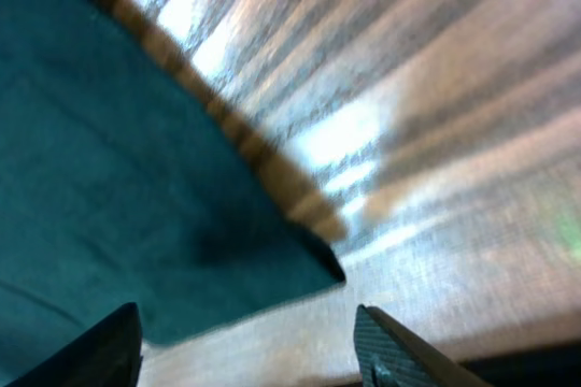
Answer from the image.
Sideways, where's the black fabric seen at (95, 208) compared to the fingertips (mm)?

53 millimeters to the left

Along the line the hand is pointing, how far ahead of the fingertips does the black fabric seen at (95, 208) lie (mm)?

30 millimeters

